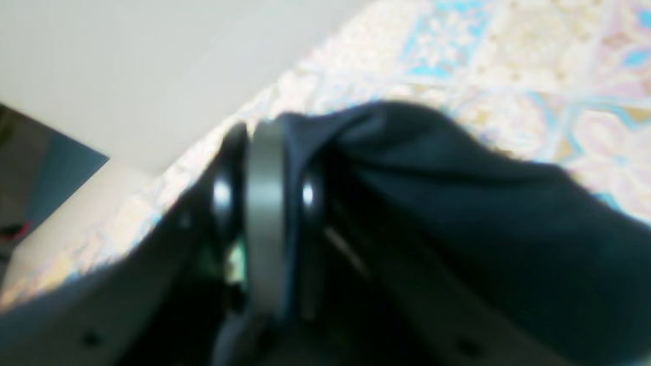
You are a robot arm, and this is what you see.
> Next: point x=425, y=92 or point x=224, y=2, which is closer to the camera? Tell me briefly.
Point x=425, y=92 is closest.
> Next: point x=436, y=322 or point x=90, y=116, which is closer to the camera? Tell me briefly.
Point x=436, y=322 is closest.
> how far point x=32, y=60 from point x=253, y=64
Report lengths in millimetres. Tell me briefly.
I get 262 millimeters.
